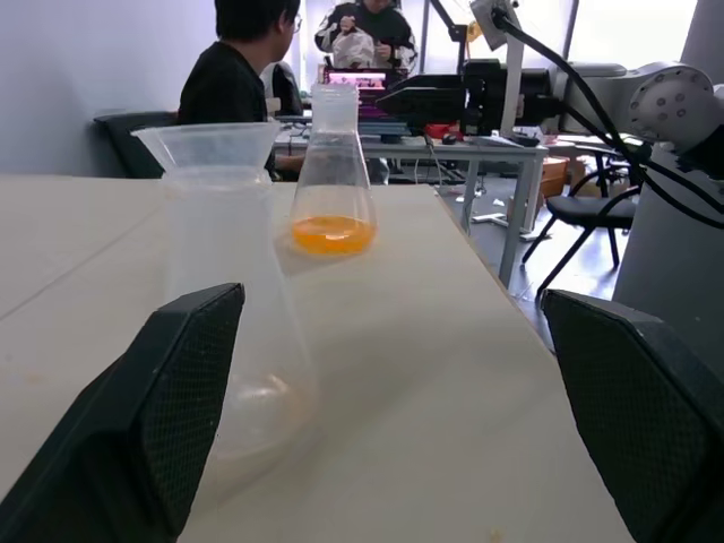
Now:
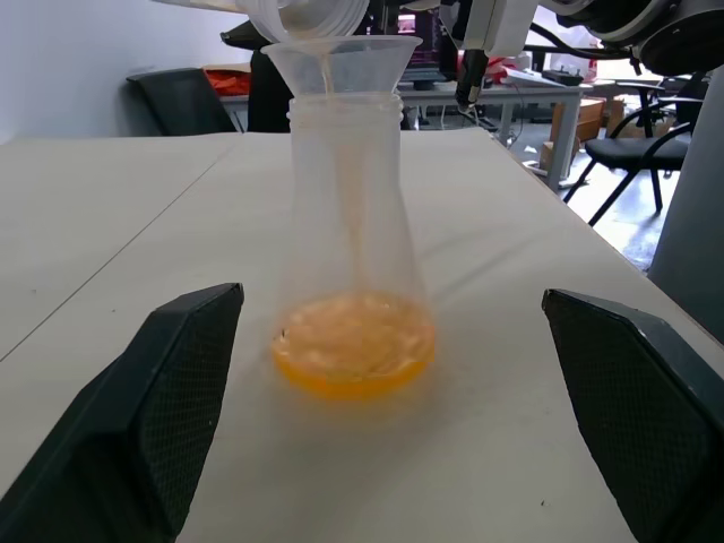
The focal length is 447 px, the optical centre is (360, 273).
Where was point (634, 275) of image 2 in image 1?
hidden
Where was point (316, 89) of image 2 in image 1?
moved
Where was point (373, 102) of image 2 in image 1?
moved
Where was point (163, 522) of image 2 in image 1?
on the gripper
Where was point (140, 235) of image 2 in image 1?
[79, 286]
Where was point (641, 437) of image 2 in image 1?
on the gripper
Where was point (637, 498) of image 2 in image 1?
on the gripper
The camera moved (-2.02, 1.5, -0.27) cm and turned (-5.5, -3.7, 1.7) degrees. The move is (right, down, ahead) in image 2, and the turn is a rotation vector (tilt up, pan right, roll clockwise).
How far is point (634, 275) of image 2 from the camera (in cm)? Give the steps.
Same point in image 1: hidden, so can't triangulate
Depth by eye ≈ 32.3 cm
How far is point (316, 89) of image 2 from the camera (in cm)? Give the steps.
Same point in image 1: it moved, so can't triangulate
Depth by eye ≈ 16.4 cm
